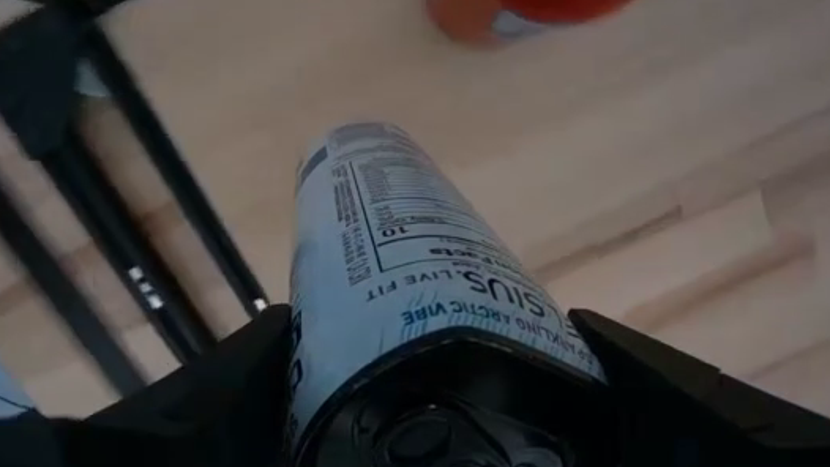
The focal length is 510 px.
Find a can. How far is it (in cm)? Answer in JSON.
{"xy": [420, 330], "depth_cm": 7.6}
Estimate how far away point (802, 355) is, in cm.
37.0
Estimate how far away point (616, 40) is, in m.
0.25
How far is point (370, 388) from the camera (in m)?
0.07
